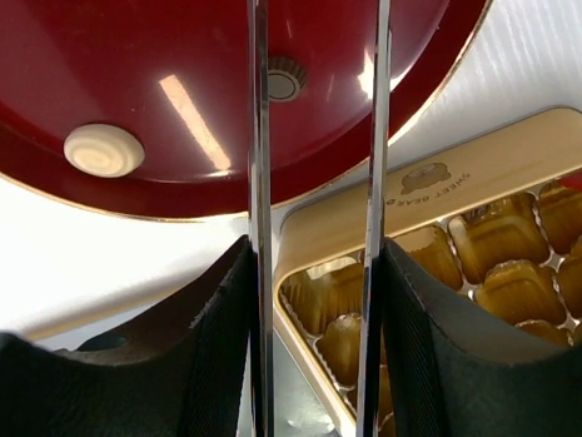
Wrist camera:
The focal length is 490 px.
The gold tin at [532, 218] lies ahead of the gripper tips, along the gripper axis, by 58 millimeters.
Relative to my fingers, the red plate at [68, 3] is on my left.
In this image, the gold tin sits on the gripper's right.
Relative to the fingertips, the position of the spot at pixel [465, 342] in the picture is lower.
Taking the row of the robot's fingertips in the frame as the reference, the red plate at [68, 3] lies above it.
